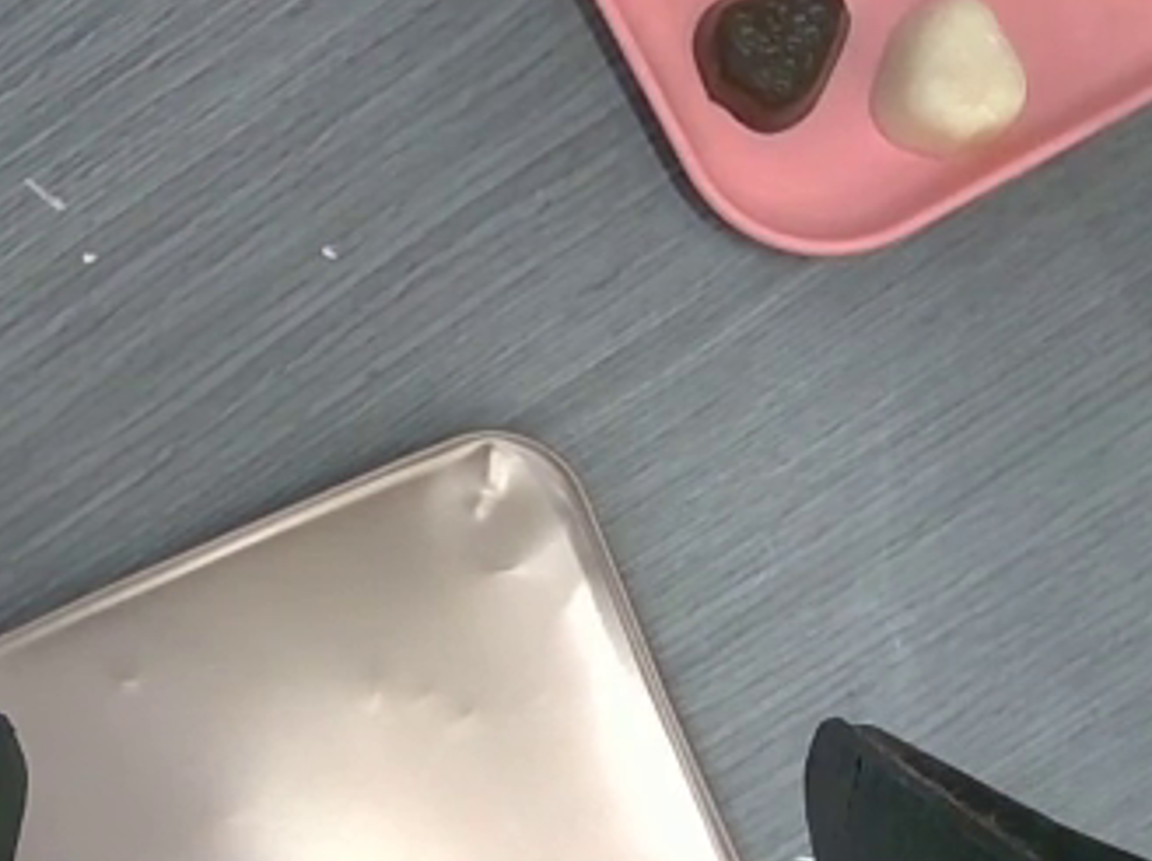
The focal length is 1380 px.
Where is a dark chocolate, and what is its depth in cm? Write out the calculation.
Position in the image: (768, 43)
Edges: (704, 83), (847, 26)
Size in pixels = sqrt((847 - 704)^2 + (83 - 26)^2) = 154 px
True size: about 3.1 cm
Distance = focal length * true size / size in pixels = 1380 * 3.1 / 154 = 27.8 cm
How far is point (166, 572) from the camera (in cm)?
32.0
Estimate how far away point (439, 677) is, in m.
0.32
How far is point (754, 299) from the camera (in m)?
0.31
